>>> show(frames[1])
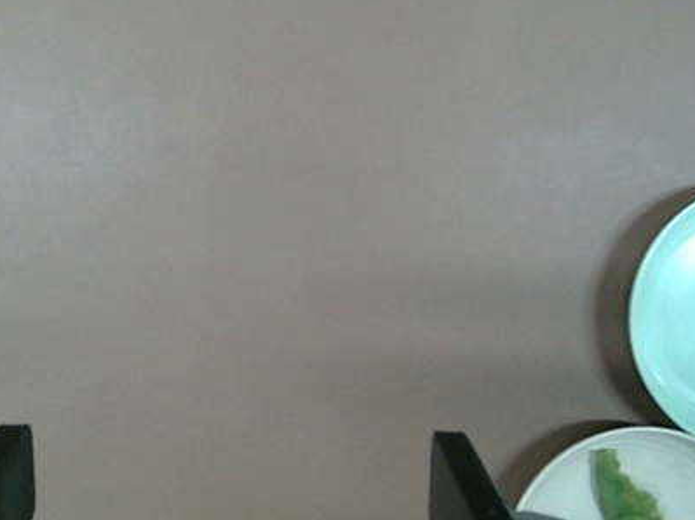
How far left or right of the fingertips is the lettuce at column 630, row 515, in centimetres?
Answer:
26.5 centimetres to the right
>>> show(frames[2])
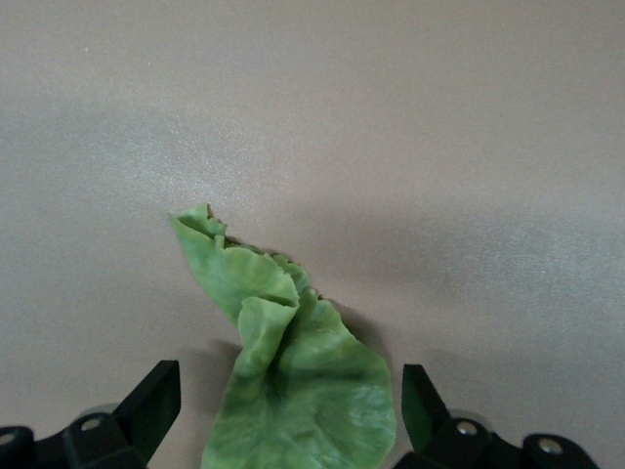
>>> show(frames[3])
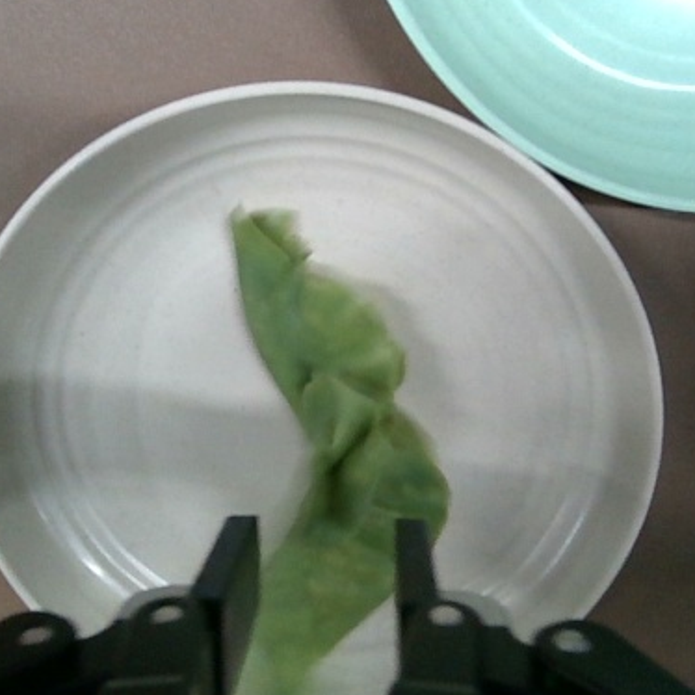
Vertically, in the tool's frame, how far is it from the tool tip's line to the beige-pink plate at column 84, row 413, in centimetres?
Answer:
2.6 centimetres up
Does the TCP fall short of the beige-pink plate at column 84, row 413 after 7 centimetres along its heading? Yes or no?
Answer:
No
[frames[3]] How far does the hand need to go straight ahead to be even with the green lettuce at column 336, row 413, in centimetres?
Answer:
4.7 centimetres
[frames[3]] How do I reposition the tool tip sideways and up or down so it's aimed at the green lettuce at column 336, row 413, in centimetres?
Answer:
0.1 centimetres to the right; 2.8 centimetres up
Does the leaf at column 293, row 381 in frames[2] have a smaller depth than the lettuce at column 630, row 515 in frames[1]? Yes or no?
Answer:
Yes
